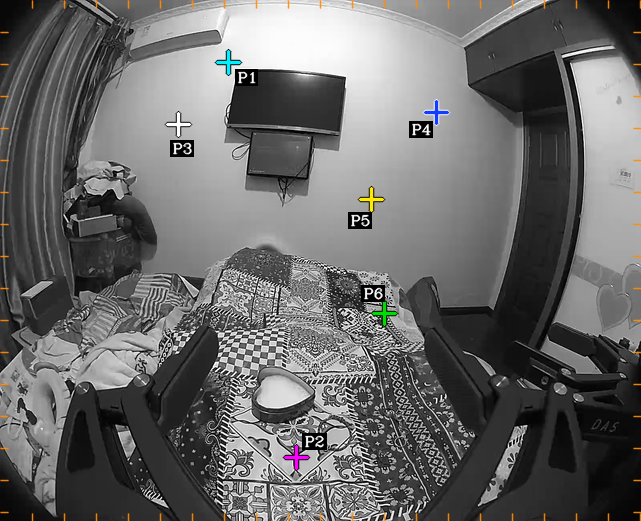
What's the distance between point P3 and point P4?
1.90 m.
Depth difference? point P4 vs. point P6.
0.60 m.
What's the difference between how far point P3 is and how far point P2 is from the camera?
1.09 m.
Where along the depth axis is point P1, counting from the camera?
1.24 m.
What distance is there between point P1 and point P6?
1.87 m.
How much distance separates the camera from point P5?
1.63 m.
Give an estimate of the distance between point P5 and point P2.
1.58 m.
